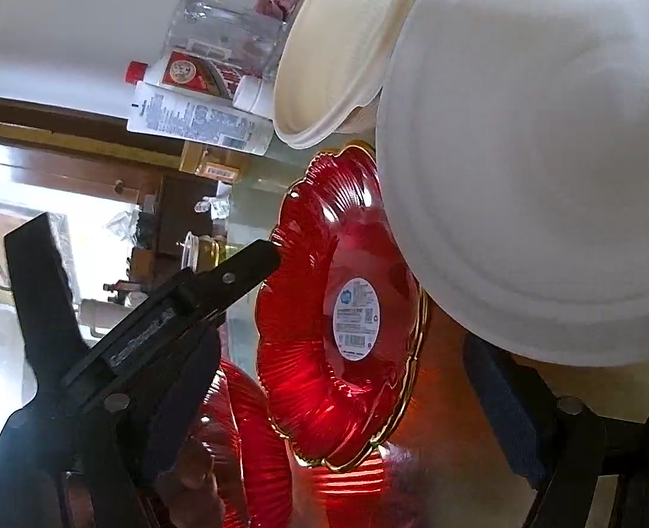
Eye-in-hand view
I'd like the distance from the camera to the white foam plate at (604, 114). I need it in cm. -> About 8.5 centimetres from the camera.
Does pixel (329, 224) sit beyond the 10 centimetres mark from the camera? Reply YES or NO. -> YES
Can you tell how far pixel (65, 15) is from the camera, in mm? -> The depth is 1076 millimetres.
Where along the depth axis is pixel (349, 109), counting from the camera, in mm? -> Its depth is about 143 millimetres.
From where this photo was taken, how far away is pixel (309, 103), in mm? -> Roughly 224 millimetres from the viewpoint.
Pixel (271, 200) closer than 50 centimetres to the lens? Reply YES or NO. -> YES
